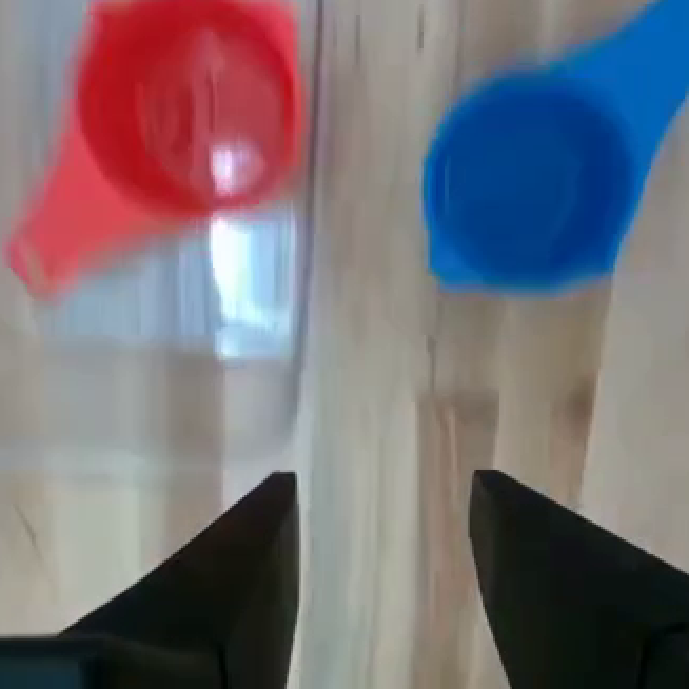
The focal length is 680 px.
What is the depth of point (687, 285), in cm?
30.3
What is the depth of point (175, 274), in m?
0.32
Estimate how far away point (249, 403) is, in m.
0.33
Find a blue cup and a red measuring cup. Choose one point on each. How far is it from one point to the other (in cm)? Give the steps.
Blue cup: pixel (546, 146), depth ≈ 26.9 cm
Red measuring cup: pixel (184, 116), depth ≈ 29.1 cm
Difference in the image plane ≈ 14.9 cm
Depth difference = 29.1 − 26.9 = 2.2 cm
Total distance = √(difference in the image plane² + depth difference²) = √(14.9² + 2.2²) = 15.1 cm
